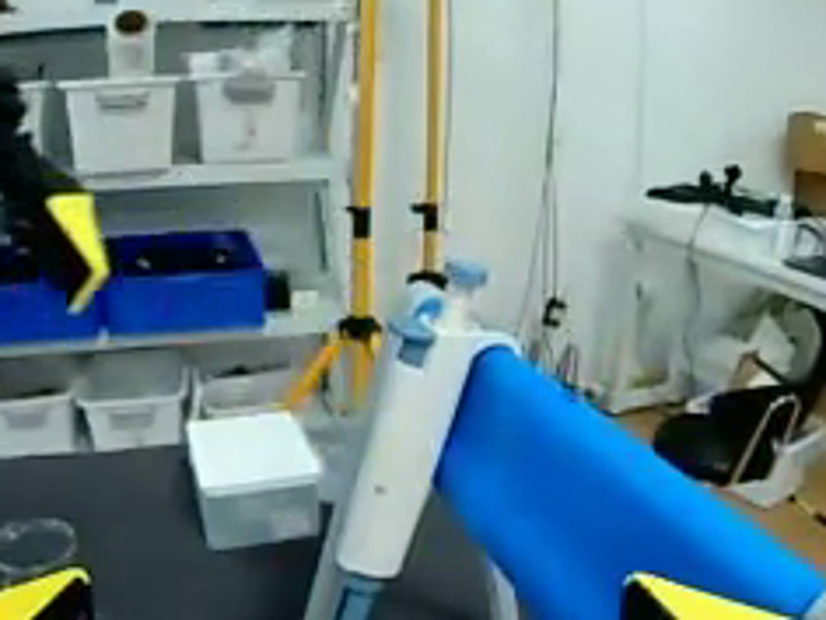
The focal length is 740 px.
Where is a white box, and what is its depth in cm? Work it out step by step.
Position in the image: (257, 471)
Endpoints: (198, 487), (319, 469)
Apparent size = √((319 − 198)² + (487 − 469)²) = 122 px
Actual size ≈ 10.3 cm
Depth = focal length × actual size ÷ apparent size = 740 × 10.3 ÷ 122 = 62.5 cm
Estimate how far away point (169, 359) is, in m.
2.234
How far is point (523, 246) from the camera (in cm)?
267.1
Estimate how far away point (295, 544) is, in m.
0.614
